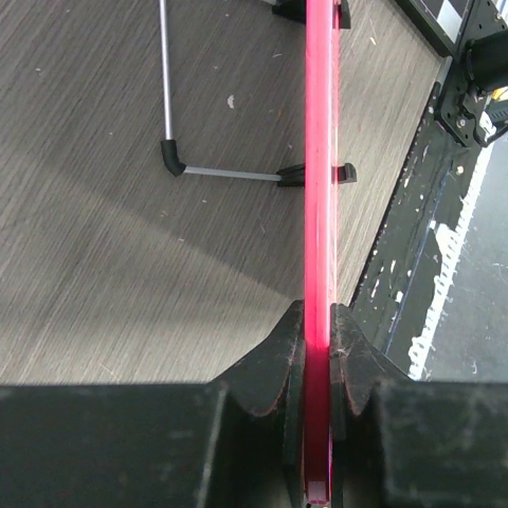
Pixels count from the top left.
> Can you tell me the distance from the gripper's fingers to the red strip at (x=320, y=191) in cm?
5.6
